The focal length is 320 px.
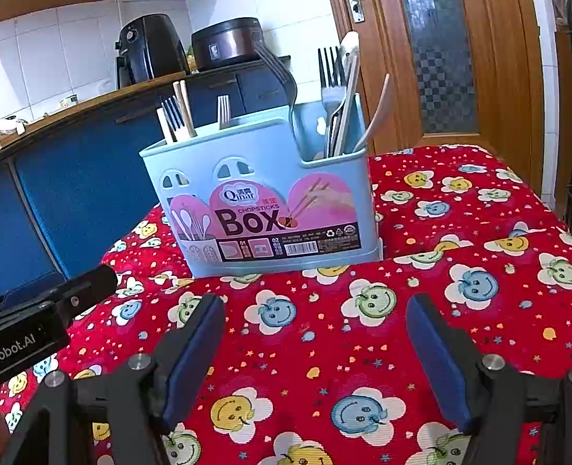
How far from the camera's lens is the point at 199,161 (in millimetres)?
239

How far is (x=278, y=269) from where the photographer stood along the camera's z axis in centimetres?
27.6

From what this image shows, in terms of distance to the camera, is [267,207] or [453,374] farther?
[267,207]

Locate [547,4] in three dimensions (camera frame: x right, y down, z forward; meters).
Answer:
(0.990, -0.876, 0.673)

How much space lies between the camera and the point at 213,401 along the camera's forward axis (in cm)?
17.9

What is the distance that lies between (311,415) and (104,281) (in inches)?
5.43

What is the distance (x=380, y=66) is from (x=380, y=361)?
133.3cm

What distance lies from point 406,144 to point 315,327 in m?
1.323

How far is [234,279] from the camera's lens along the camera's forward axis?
0.273 m

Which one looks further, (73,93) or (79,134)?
(73,93)

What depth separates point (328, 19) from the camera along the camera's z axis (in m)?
1.172

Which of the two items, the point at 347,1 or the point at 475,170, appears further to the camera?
the point at 347,1

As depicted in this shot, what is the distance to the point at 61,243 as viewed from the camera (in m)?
0.580

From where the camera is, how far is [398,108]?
126.6 centimetres

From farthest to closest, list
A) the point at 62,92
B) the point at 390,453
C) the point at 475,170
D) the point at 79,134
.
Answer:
the point at 62,92, the point at 79,134, the point at 475,170, the point at 390,453

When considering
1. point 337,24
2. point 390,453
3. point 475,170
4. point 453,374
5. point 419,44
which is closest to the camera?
point 453,374

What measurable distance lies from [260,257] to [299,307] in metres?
0.060

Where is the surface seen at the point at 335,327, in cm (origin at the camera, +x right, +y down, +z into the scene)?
(3.3, 6.5, 21.1)

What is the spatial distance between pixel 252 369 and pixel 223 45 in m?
1.277

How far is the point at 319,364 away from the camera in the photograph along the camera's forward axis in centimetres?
18.8

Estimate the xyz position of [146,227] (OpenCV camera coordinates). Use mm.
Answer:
(-223, -6, 479)

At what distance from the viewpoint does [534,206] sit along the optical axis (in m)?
0.260

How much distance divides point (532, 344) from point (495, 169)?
0.917 feet
